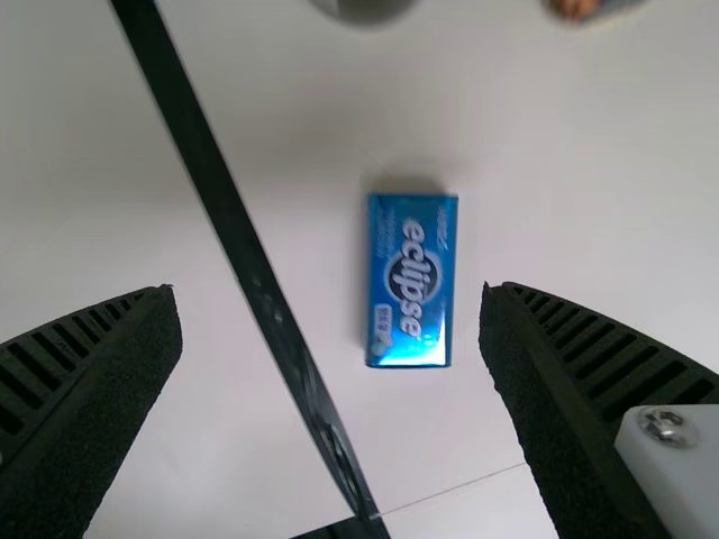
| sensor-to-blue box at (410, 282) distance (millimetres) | 193 |
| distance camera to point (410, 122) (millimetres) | 202 |
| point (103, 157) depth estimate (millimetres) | 200 |
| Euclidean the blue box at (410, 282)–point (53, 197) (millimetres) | 169 |
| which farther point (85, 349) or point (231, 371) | point (231, 371) |
